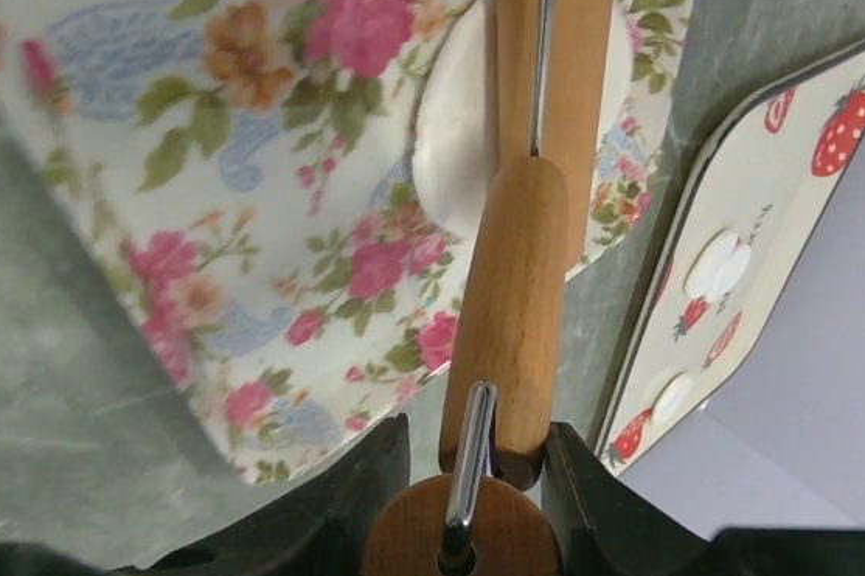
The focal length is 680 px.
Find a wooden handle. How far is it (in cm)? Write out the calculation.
Position in the image: (510, 326)
Edge pixels: (462, 312), (559, 328)
Apparent size = √((559 - 462)² + (328 - 312)²) = 98 px
Real size ≈ 2.2 cm
Distance = focal length · real size / apparent size = 680 · 2.2 / 98 = 15.3 cm
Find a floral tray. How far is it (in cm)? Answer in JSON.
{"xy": [207, 98], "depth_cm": 15.2}
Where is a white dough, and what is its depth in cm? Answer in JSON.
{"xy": [454, 157], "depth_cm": 22.1}
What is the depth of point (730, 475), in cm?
76.7
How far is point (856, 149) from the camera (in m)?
0.57
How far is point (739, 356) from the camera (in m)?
0.69
